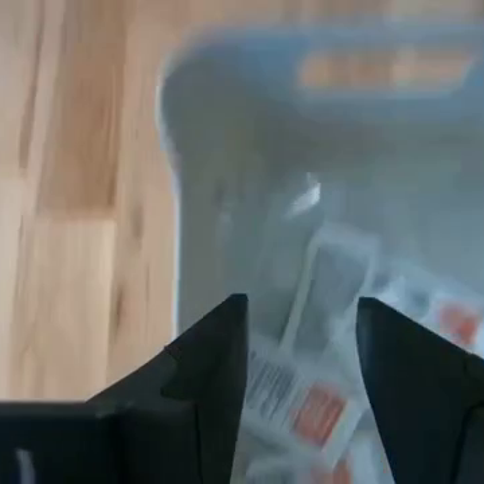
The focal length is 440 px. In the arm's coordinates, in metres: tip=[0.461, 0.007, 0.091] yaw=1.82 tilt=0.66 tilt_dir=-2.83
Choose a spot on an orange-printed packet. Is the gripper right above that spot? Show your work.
Orange-printed packet: pixel (301, 412)
Spot straight below the gripper: (305, 346)
Offset right in the image ≈ -0.002 m
Offset up in the image ≈ -0.025 m
Image right, in the arm's axes = (cos(yaw), sin(yaw)) = (cos(1.82), sin(1.82)) = (-0.247, 0.969)
Image up, in the arm's axes = (-sin(yaw), cos(yaw)) = (-0.969, -0.247)
Move = offset right × image right + offset up × image up = -0.002 × (-0.247, 0.969) + (-0.025) × (-0.969, -0.247) = (0.025, 0.004) m
Target = tip + move = (0.461, 0.007) + (0.025, 0.004) = (0.486, 0.011) m
Distance to move = √(0.025² + 0.004²) = 0.025 m
Lined up (within 0.02 m)? 0.025 ≥ 0.02, so no
